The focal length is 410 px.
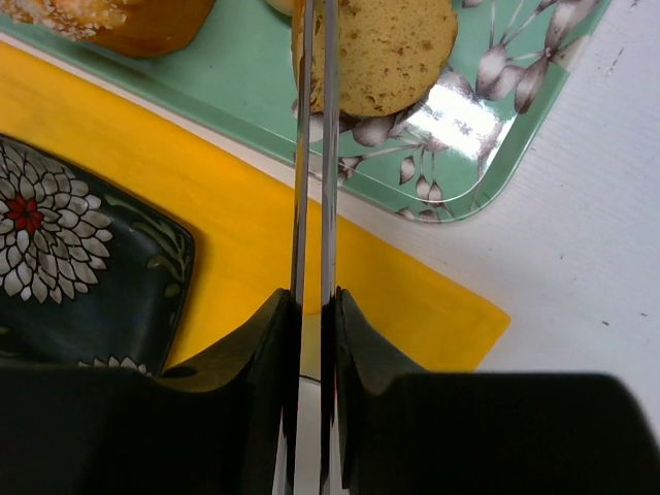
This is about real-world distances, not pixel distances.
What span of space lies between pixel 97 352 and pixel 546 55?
366mm

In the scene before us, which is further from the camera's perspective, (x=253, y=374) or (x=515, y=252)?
(x=515, y=252)

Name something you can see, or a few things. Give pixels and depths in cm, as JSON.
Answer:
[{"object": "bread", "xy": [397, 53], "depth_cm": 20.6}]

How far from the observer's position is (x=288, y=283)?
0.274 meters

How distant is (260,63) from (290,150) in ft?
0.185

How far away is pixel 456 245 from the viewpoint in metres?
0.258

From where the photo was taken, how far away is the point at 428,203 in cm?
25.0

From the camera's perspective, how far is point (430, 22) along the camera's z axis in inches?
7.91

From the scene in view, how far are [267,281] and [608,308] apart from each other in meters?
0.220

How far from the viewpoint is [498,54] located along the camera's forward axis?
0.228m

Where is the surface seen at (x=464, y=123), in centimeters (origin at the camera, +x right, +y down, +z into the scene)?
(8.0, -7.8, 23.9)

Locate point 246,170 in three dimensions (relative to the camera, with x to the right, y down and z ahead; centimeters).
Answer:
(-5.4, -5.4, 26.3)

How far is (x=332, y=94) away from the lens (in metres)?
0.160

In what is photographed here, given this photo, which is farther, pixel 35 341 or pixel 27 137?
pixel 35 341

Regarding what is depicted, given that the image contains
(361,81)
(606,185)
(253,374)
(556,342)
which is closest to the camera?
(253,374)

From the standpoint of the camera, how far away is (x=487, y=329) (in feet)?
0.836

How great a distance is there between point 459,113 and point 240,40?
142mm

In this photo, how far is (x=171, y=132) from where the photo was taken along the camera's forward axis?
0.267 meters
